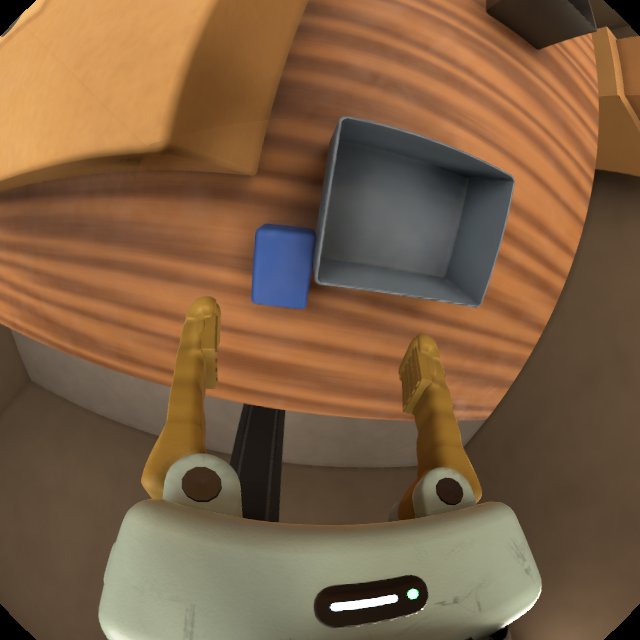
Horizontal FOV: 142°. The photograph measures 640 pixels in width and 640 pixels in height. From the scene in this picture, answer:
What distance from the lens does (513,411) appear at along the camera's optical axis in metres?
1.338

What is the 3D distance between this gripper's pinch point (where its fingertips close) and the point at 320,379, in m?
0.221

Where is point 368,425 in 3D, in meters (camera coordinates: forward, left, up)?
(1.471, -0.297, -0.646)

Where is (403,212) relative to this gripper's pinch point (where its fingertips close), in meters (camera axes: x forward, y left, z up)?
(0.108, -0.089, 0.122)

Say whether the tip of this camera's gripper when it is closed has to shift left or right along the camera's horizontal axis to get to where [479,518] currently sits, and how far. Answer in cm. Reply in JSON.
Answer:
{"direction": "right", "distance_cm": 3.6}

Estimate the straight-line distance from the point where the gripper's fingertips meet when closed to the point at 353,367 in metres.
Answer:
0.214

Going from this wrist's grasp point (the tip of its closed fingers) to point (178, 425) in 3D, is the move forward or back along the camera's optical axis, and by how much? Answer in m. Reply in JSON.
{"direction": "back", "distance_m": 0.076}

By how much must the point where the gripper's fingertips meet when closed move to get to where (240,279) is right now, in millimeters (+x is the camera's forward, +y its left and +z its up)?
(139, 86, 55)

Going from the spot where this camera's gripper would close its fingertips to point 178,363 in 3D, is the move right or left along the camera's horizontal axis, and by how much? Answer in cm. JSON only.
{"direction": "left", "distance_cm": 4.8}

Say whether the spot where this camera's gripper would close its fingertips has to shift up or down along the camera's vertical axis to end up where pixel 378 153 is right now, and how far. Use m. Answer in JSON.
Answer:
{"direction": "up", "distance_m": 0.175}

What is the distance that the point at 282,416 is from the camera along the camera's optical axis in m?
0.654

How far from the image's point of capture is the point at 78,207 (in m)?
0.208

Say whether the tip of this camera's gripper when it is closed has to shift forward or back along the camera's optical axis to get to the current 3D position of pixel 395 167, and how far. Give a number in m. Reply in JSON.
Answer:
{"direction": "forward", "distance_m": 0.086}

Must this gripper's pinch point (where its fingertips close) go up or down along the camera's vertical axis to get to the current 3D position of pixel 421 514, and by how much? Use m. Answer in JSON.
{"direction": "down", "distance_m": 0.040}

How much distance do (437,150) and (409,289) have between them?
0.410 ft

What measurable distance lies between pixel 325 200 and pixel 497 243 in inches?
6.20

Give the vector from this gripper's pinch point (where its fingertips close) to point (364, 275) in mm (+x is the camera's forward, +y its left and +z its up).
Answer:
(96, -43, 51)

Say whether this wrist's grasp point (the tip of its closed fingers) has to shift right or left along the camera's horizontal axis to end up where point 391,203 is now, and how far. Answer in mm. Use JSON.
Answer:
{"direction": "right", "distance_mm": 75}

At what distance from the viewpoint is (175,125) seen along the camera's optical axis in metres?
0.064

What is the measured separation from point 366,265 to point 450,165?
140mm
